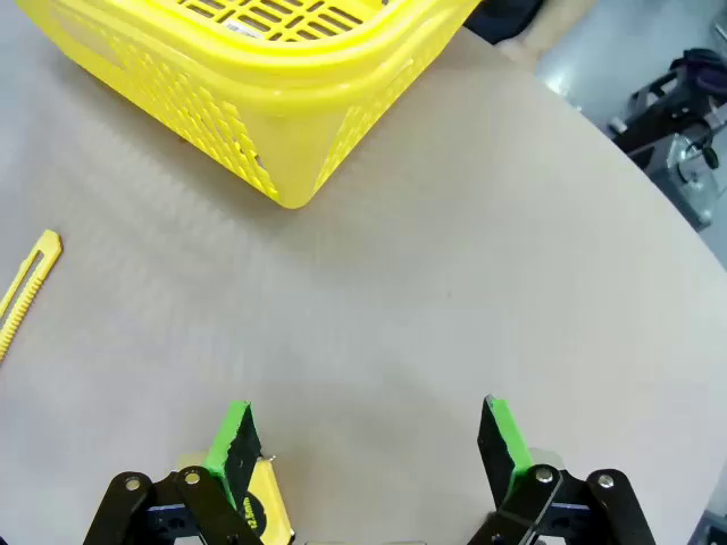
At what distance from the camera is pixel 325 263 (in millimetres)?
261

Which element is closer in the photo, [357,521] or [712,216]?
[357,521]

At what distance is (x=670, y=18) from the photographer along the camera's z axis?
6.366ft

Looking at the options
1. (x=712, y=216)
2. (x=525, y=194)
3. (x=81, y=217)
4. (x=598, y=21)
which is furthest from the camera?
(x=598, y=21)

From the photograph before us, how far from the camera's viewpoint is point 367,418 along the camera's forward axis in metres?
0.247

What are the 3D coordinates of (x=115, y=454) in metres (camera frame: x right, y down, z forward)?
(-0.163, 0.113, 0.219)

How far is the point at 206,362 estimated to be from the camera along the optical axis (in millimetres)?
240

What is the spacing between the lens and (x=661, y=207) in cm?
31.6

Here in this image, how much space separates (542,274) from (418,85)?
0.173 meters

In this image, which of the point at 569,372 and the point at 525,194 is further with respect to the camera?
the point at 525,194

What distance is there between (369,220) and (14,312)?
0.869 ft

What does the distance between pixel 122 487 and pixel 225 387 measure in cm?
16.1

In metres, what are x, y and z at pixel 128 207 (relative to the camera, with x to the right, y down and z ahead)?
(-0.162, -0.052, 0.250)

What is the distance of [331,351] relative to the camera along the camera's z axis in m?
0.252

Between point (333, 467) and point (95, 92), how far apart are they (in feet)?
1.108

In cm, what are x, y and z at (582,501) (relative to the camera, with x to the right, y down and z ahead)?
(5.4, 5.4, 8.2)

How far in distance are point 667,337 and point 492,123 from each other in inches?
9.45

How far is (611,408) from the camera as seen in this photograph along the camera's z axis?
0.890 ft

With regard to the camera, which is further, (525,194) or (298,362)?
(525,194)

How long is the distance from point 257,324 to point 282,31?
0.756 ft

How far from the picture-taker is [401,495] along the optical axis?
0.787 feet

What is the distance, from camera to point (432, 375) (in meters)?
0.257

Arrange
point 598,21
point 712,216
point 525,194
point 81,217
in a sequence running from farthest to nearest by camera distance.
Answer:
point 598,21 → point 712,216 → point 525,194 → point 81,217
